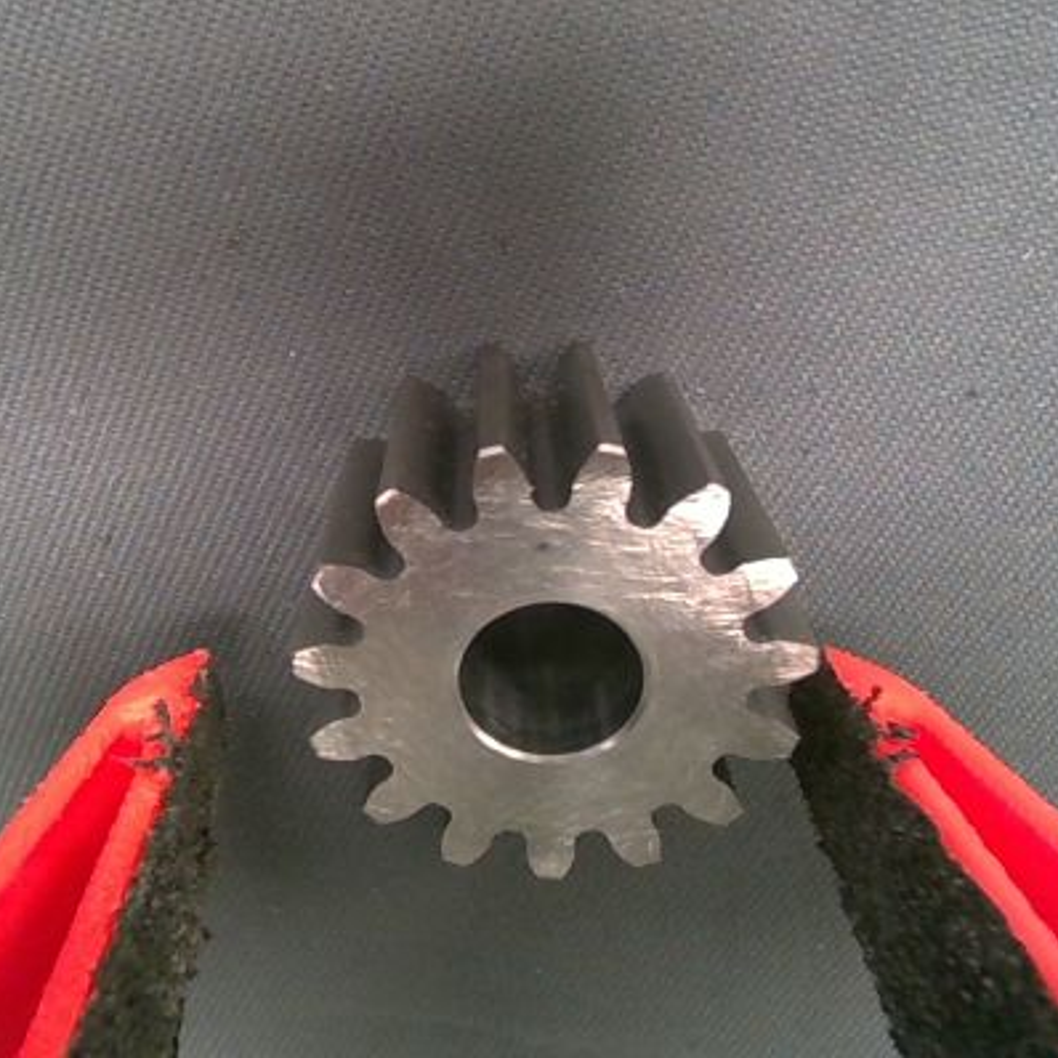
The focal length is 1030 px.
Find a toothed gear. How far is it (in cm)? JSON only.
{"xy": [554, 671], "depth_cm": 9.0}
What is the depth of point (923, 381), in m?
0.095
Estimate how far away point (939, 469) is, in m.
0.098
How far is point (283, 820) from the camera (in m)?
0.118
